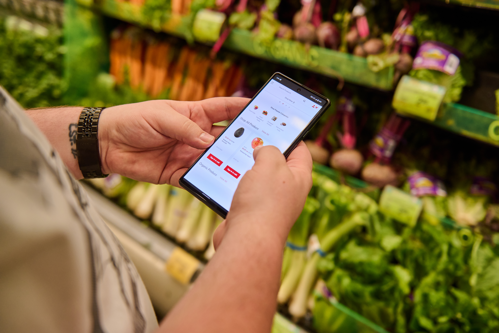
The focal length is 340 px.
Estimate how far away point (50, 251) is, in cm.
15.7
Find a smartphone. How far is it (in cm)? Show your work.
Position in the image: (252, 131)
Endpoints: (193, 194), (307, 88)
Apparent size = √((307 - 193)² + (194 - 88)²) = 156 px
Actual size ≈ 15.3 cm
Distance = focal length · actual size / apparent size = 340 · 15.3 / 156 = 33.3 cm
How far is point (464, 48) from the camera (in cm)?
42.4
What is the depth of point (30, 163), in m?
0.16
